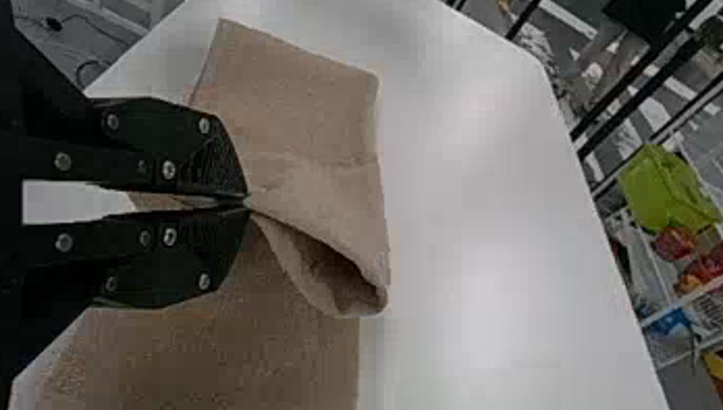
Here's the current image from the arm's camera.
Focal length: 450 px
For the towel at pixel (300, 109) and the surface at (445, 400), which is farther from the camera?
the towel at pixel (300, 109)

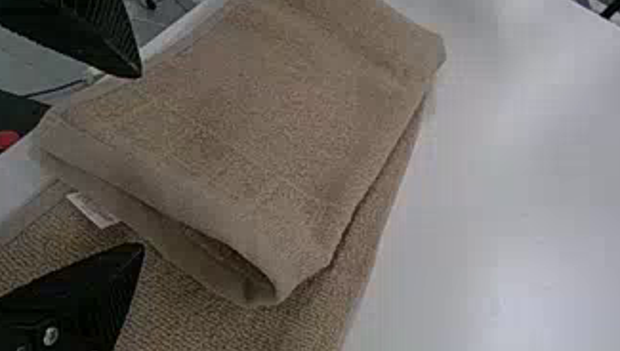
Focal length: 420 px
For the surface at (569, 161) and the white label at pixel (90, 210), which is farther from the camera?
the surface at (569, 161)

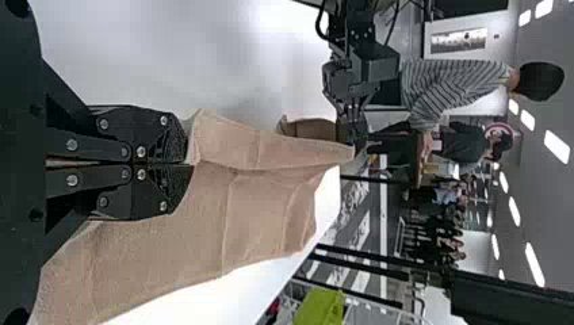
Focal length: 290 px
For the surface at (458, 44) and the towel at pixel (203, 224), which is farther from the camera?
the surface at (458, 44)

